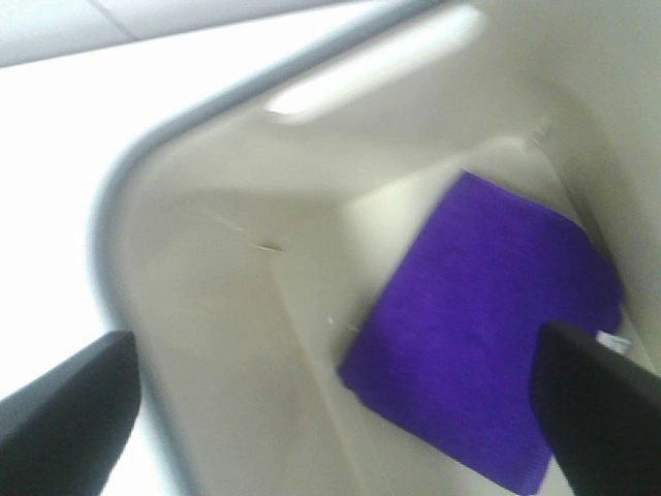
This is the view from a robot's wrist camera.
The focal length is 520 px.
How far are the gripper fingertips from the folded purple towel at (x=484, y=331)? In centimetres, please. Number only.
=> 23.5
